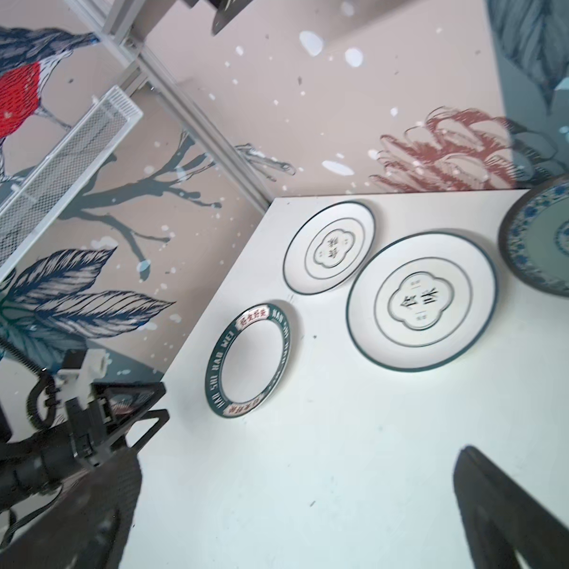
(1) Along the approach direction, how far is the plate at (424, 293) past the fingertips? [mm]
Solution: About 280 millimetres, forward only.
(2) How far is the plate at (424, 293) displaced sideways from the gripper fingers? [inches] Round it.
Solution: Estimate: 6 inches to the right.
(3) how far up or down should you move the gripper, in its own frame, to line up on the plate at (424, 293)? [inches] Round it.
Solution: It's 4 inches down.
